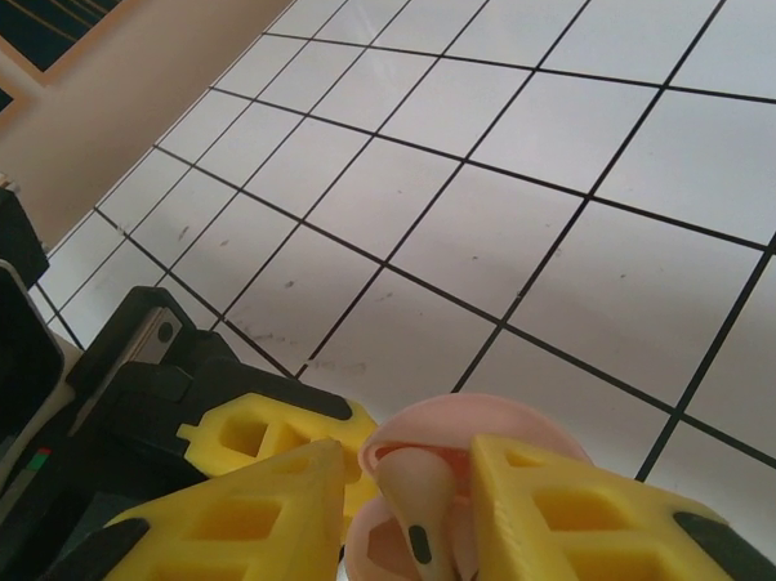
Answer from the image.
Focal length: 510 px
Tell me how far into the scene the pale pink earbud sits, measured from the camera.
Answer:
89 mm
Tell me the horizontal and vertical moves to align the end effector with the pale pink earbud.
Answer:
Right 2 mm, then down 5 mm
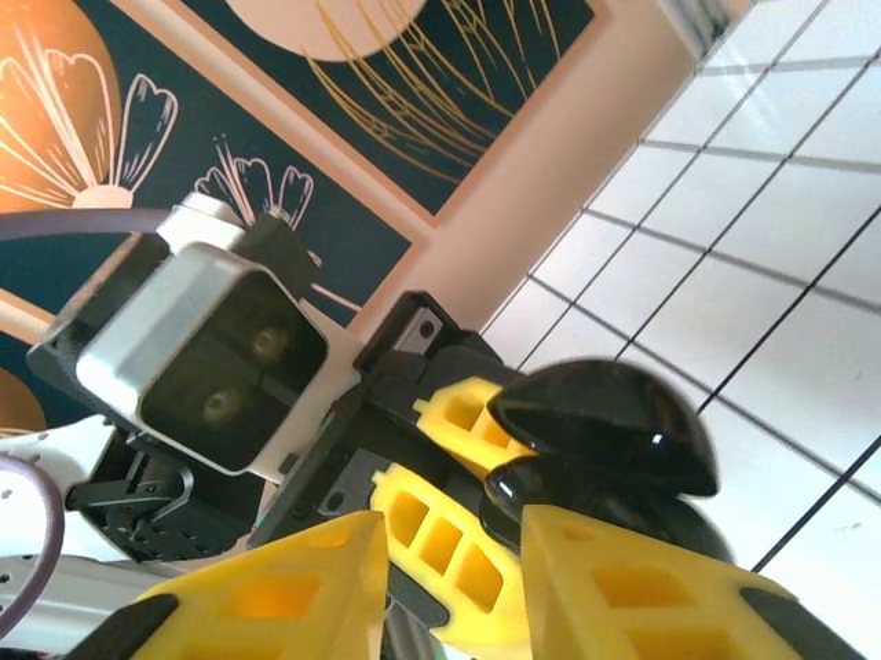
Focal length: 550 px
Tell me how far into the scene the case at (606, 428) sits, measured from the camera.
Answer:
91 mm
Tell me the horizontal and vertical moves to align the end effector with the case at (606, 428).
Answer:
Right 26 mm, then up 18 mm
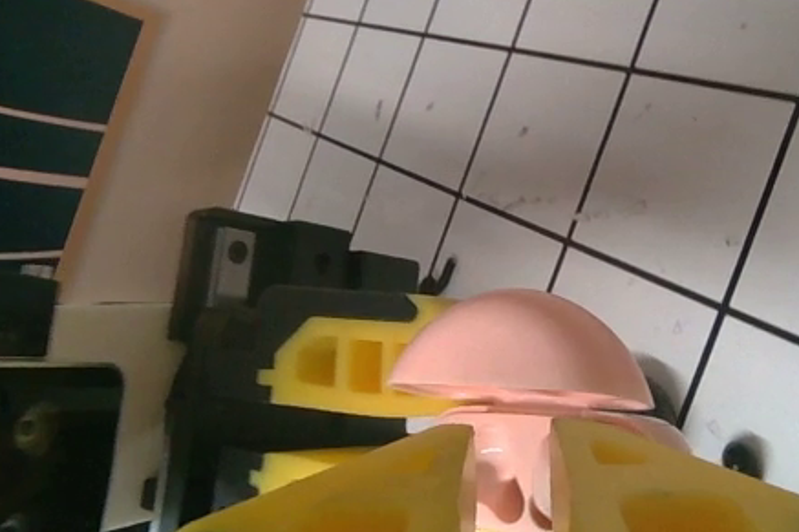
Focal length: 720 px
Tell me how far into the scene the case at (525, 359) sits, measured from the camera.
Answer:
110 mm
